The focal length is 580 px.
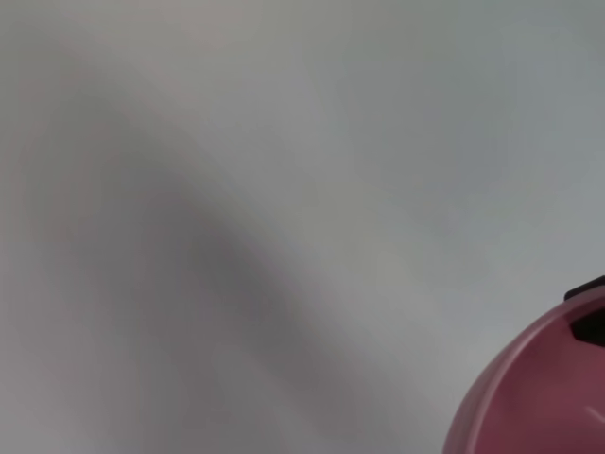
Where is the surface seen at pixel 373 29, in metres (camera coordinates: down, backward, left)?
(-0.123, -0.352, -0.044)

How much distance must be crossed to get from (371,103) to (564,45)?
141 mm

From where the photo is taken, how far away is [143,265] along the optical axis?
1.029ft

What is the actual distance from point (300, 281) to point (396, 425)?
0.340 ft

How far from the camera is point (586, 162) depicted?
38.3 centimetres

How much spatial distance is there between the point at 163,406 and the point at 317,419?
8.7 centimetres

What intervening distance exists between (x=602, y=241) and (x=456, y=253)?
105mm

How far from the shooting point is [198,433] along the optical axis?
313mm

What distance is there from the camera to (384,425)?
344mm

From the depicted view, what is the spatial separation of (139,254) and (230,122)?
90 mm

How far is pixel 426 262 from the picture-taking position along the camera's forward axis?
1.166ft

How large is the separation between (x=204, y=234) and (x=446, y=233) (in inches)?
5.84

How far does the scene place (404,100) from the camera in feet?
1.165

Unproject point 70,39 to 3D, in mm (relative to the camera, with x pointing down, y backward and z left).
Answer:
(-104, -312, 123)

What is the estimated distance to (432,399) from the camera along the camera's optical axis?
352mm

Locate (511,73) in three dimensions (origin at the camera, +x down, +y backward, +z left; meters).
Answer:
(-0.102, -0.372, -0.134)

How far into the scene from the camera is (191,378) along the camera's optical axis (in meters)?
0.315

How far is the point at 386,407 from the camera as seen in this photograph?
0.345m
